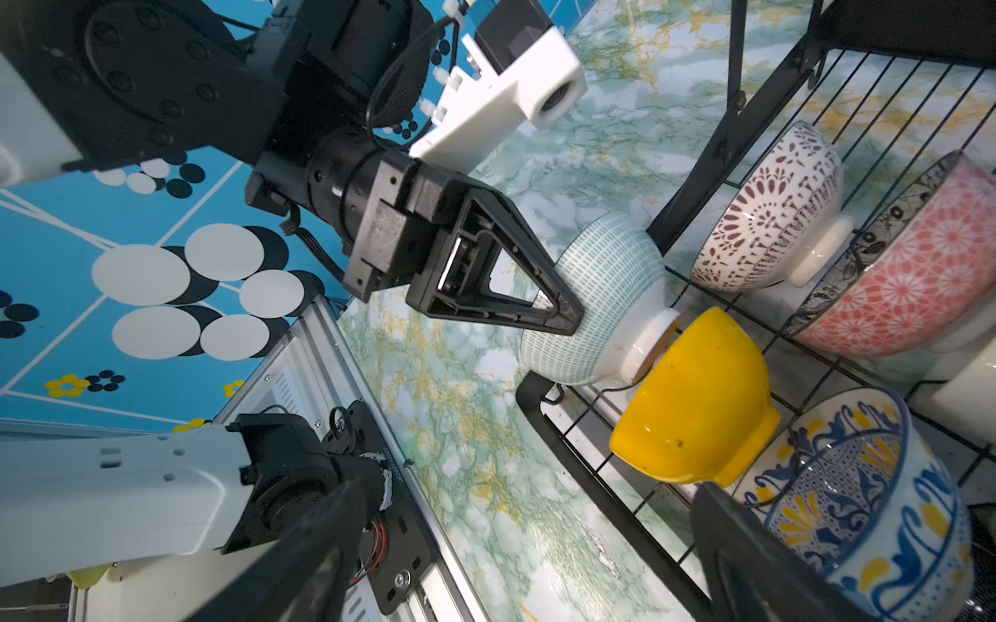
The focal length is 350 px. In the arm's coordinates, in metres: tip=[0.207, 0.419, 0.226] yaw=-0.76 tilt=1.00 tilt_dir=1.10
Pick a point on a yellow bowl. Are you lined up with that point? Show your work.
Yellow bowl: at (700, 420)
Where the gripper would land if it went straight down: (630, 501)
Offset right in the picture ≈ 0.054 m
Offset up in the picture ≈ 0.036 m
Picture right, in the arm's axes = (cos(yaw), sin(yaw)) = (cos(-0.76), sin(-0.76)) = (0.725, -0.689)
Picture up, in the arm's axes = (-sin(yaw), cos(yaw)) = (0.689, 0.725)
Move = offset right × picture right + offset up × picture up = 0.054 × (0.725, -0.689) + 0.036 × (0.689, 0.725) = (0.064, -0.011) m
Target = tip + move = (0.207, 0.419) + (0.064, -0.011) = (0.271, 0.408) m
Length of the move = √(0.064² + (-0.011)²) = 0.065 m
Lined up (within 0.02 m)? 0.065 ≥ 0.02, so no
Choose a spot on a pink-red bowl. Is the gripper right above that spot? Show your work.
Pink-red bowl: at (914, 270)
Where the gripper would land if it went straight down: (630, 501)
Offset right in the picture ≈ 0.156 m
Offset up in the picture ≈ 0.090 m
Picture right, in the arm's axes = (cos(yaw), sin(yaw)) = (cos(-0.76), sin(-0.76)) = (0.725, -0.689)
Picture up, in the arm's axes = (-sin(yaw), cos(yaw)) = (0.689, 0.725)
Move = offset right × picture right + offset up × picture up = 0.156 × (0.725, -0.689) + 0.090 × (0.689, 0.725) = (0.175, -0.042) m
Target = tip + move = (0.207, 0.419) + (0.175, -0.042) = (0.382, 0.377) m
Length of the move = √(0.175² + (-0.042)²) = 0.180 m
Lined up (within 0.02 m)? 0.180 ≥ 0.02, so no
